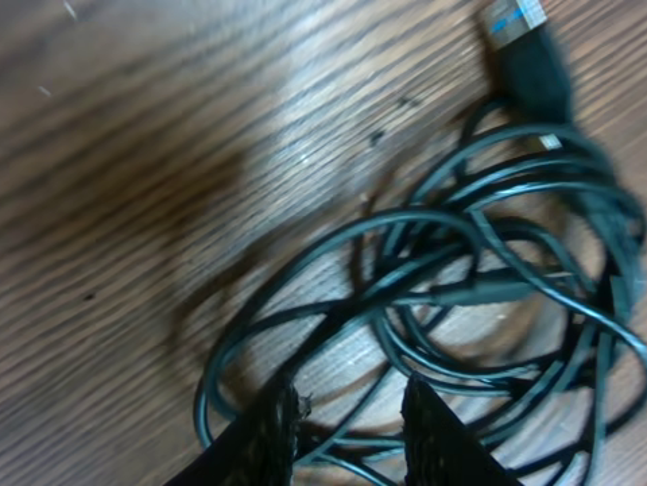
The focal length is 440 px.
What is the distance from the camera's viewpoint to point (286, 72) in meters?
0.120

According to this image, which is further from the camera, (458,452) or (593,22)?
(593,22)

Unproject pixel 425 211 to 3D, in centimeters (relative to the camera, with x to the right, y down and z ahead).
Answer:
(3.0, -0.9, 12.8)

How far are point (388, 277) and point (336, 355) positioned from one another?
0.131 feet

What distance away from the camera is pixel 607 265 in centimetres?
14.2

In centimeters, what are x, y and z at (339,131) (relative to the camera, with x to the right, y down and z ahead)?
(0.5, -3.3, 12.9)

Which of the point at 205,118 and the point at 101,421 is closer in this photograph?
the point at 205,118

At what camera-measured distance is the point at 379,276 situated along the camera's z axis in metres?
0.139

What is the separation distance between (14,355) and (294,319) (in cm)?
8.0

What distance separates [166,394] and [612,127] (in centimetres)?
18.2

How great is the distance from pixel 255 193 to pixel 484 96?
0.078 m

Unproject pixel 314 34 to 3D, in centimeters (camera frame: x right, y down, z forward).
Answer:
(-0.2, -5.6, 11.8)

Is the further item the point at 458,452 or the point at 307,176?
the point at 307,176

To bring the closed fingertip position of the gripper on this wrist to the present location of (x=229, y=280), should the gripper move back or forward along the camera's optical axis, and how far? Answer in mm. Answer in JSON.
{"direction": "forward", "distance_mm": 43}

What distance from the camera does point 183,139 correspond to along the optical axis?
120 mm

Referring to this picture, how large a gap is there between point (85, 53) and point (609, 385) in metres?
0.249

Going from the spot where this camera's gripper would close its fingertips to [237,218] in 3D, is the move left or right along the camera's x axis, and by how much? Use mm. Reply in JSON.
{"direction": "left", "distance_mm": 31}

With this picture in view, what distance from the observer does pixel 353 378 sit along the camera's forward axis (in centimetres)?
16.3

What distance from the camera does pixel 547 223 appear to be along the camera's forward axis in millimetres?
160

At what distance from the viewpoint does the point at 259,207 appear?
13.1 cm

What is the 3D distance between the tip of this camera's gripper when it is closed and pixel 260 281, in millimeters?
56

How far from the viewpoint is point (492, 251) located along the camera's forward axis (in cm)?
13.4

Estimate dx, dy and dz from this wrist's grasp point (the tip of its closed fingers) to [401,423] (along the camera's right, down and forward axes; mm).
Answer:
(26, 40, 83)

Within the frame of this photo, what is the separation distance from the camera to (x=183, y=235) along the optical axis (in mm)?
129

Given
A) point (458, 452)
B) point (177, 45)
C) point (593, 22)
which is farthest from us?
point (593, 22)

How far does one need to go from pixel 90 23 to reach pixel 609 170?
0.488 feet

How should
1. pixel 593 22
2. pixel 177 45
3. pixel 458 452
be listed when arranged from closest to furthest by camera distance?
pixel 458 452 → pixel 177 45 → pixel 593 22
